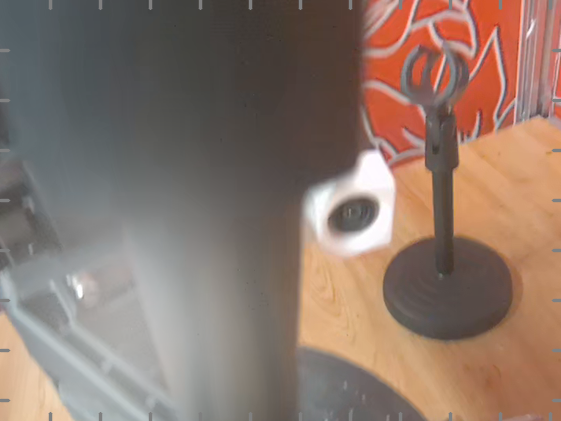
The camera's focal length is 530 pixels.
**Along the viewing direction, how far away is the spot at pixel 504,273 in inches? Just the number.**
18.6

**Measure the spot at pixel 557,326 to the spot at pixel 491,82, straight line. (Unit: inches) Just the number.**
14.0

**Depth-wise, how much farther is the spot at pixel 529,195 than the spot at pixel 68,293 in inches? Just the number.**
16.1

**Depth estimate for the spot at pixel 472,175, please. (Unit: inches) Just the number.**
24.1

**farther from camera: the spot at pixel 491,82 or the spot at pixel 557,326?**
spot at pixel 491,82

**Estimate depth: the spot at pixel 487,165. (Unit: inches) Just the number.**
24.3

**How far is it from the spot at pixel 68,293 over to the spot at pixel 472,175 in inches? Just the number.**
21.4

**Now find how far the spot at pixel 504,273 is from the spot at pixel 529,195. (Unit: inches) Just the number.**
5.2

